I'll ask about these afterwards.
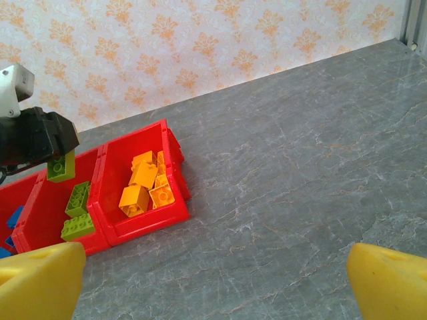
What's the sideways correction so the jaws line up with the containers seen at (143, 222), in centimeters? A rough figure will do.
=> left 10 centimetres
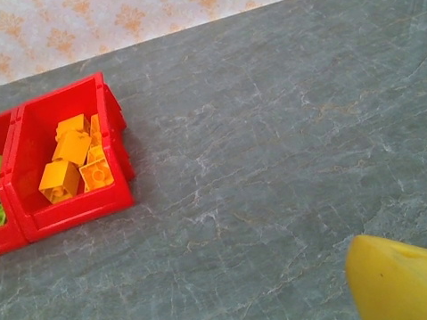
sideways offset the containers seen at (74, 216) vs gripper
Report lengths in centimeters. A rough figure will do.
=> left 10 centimetres
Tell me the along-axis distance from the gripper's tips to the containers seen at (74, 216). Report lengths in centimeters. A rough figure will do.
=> 21 centimetres
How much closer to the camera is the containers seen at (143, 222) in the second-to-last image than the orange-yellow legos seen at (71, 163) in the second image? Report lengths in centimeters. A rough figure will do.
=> 7 centimetres
